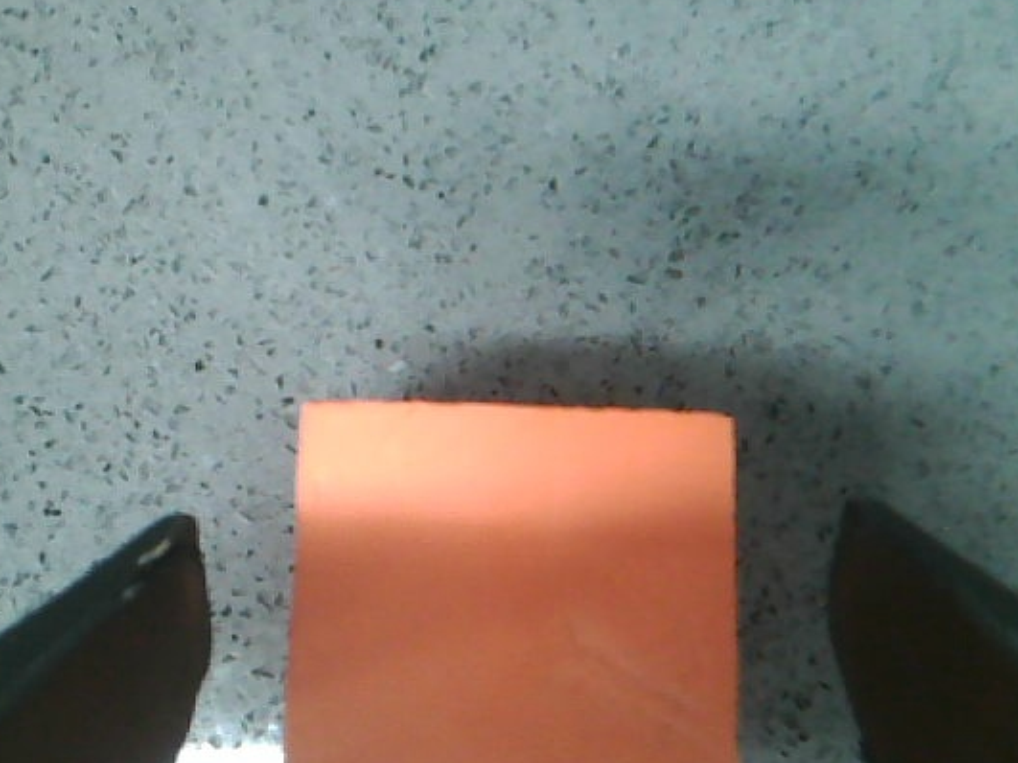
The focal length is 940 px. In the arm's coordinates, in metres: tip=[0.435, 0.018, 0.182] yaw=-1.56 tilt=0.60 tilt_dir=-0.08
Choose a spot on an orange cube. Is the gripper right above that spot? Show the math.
Orange cube: at (518, 652)
Going straight down, the gripper lands at: (537, 578)
Gap right in the image ~ -0.002 m
Gap up in the image ~ -0.010 m
Image right, in the arm's axes = (cos(yaw), sin(yaw)) = (cos(-1.56), sin(-1.56)) = (0.011, -1.000)
Image up, in the arm's axes = (-sin(yaw), cos(yaw)) = (1.000, 0.011)
Move = gap right * image right + gap up * image up = -0.002 * (0.011, -1.000) + (-0.010) * (1.000, 0.011) = (-0.010, 0.002) m
Target = tip + move = (0.435, 0.018) + (-0.010, 0.002) = (0.425, 0.020) m
Length of the move = sqrt((-0.010)**2 + 0.002**2) = 0.010 m
Lined up (within 0.02 m)? 0.010 < 0.02, so yes
